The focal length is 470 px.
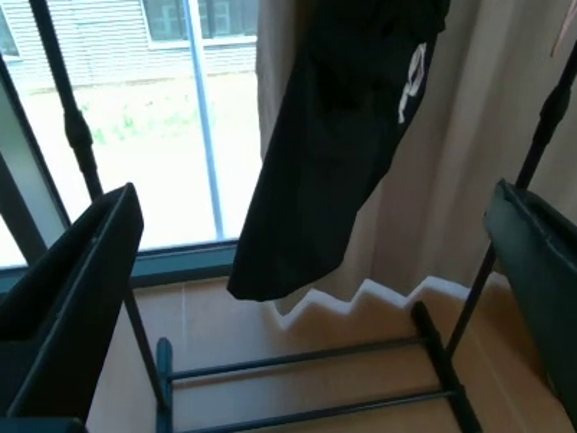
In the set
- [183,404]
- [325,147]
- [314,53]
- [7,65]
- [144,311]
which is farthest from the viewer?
[144,311]

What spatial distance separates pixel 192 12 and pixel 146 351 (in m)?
0.753

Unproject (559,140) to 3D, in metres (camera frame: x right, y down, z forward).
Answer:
(0.682, -0.194, 1.199)

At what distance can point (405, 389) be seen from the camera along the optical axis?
50.50 inches

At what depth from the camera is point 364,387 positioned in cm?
128.5

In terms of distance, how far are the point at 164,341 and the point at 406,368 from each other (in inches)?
27.22

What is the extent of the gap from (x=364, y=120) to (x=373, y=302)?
0.952 meters

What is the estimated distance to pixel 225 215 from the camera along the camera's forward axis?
4.951ft

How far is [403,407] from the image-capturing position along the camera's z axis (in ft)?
4.092

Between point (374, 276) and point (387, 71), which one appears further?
point (374, 276)

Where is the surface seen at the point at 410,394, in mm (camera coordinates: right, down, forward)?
(327, 480, 1272)

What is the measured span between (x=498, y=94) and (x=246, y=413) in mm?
1001

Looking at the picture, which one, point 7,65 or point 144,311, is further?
point 144,311

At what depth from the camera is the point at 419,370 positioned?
4.345 feet

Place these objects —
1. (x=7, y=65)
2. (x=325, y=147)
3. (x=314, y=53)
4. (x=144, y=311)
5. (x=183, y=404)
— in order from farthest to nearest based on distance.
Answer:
(x=144, y=311), (x=183, y=404), (x=7, y=65), (x=325, y=147), (x=314, y=53)

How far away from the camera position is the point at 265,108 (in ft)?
3.162

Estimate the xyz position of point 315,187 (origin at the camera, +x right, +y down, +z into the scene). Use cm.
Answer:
(3.3, -3.7, 59.3)

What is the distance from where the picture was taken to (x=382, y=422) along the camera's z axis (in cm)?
121.6

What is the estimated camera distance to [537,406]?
125.5cm

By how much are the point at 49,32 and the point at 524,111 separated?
97.5 cm

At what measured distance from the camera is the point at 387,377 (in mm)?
1308

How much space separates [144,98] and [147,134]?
110 mm

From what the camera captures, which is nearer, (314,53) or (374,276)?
(314,53)
